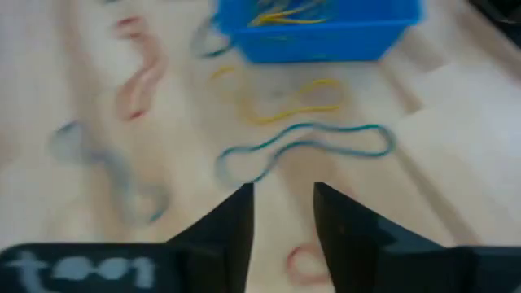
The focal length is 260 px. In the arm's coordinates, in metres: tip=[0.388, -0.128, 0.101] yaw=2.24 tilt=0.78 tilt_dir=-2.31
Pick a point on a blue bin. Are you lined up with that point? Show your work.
Blue bin: at (364, 27)
Spot straight below the gripper: (297, 227)
Gap right in the image ≈ 0.059 m
Gap up in the image ≈ 0.132 m
Image right, in the arm's axes = (cos(yaw), sin(yaw)) = (cos(2.24), sin(2.24)) = (-0.620, 0.784)
Image up, in the arm's axes = (-sin(yaw), cos(yaw)) = (-0.784, -0.620)
Move = gap right × image right + gap up × image up = 0.059 × (-0.620, 0.784) + 0.132 × (-0.784, -0.620) = (-0.140, -0.036) m
Target = tip + move = (0.388, -0.128) + (-0.140, -0.036) = (0.248, -0.164) m
Distance to move = √((-0.140)² + (-0.036)²) = 0.145 m
Lined up (within 0.02 m)? 0.145 ≥ 0.02, so no
